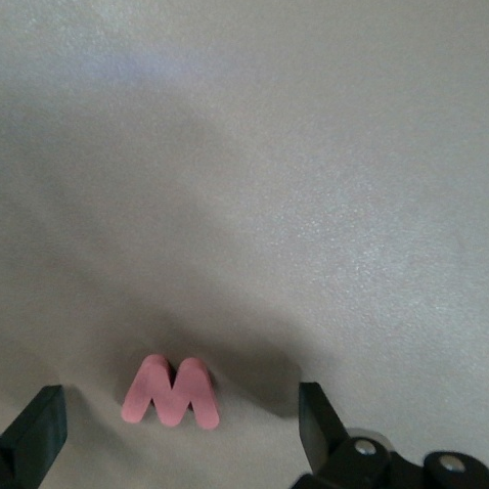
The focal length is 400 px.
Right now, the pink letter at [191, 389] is 23mm from the gripper tips.
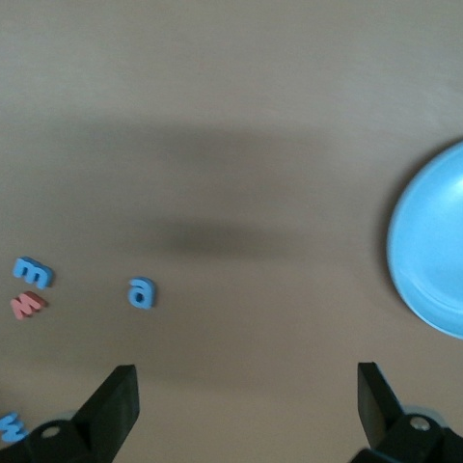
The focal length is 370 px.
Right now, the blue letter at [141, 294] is 272mm from the gripper tips.
